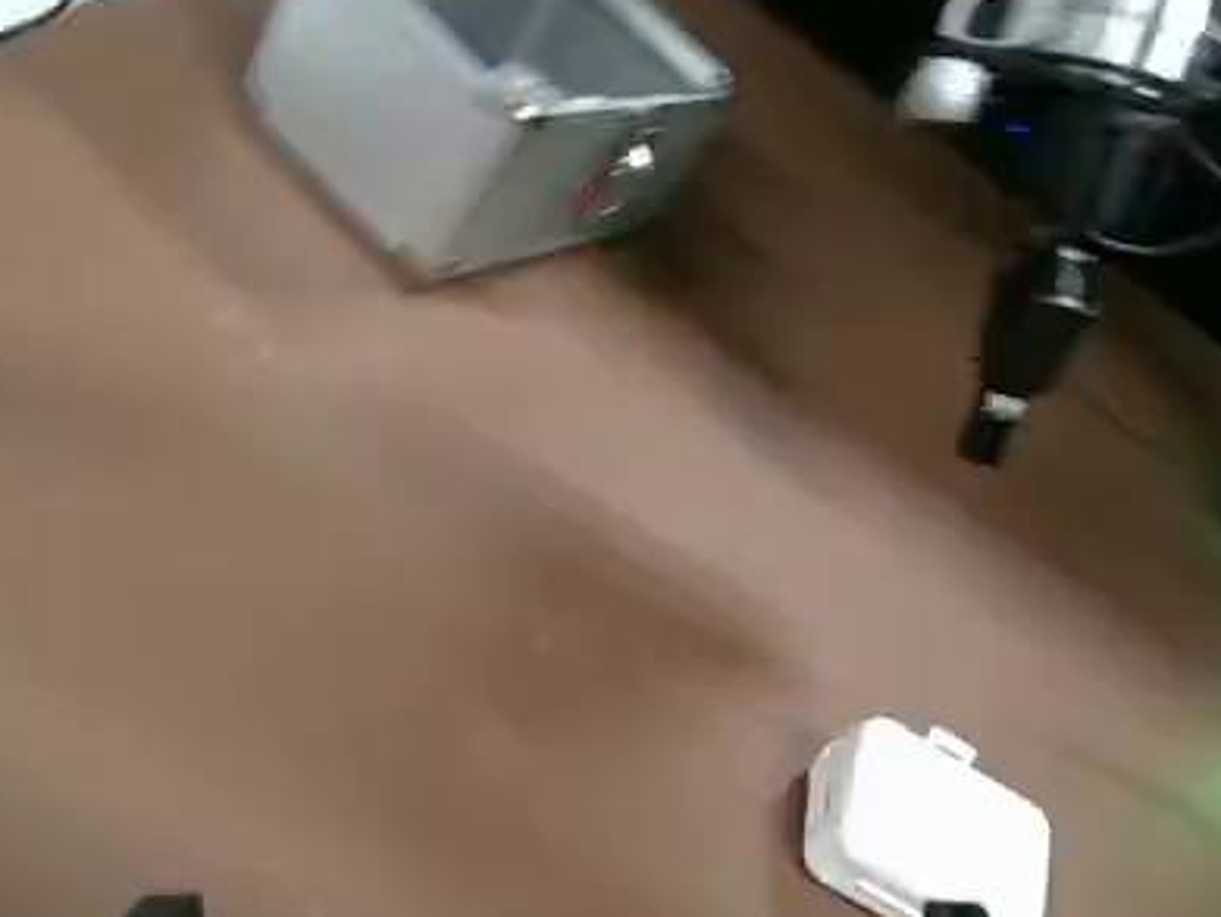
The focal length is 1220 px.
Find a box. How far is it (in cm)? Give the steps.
Pixel: (928, 837)
Edge pixels: (801, 806), (1050, 855)
Apparent size = √((1050 - 801)² + (855 - 806)²) = 254 px
True size ≈ 11.4 cm
Distance = focal length × true size / apparent size = 1220 × 11.4 / 254 = 54.8 cm
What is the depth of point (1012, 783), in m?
0.65
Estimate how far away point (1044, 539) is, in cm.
86.7
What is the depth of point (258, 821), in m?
0.40
